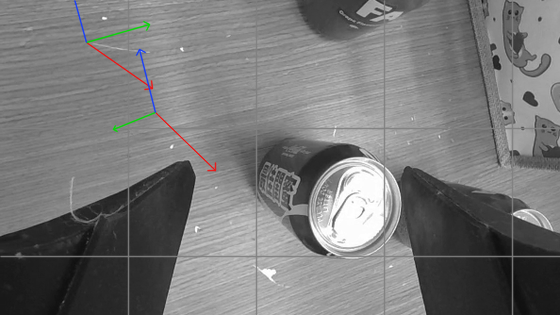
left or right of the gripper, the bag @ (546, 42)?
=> Right.
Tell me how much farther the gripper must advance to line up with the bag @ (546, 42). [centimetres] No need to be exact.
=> Around 15 centimeters.
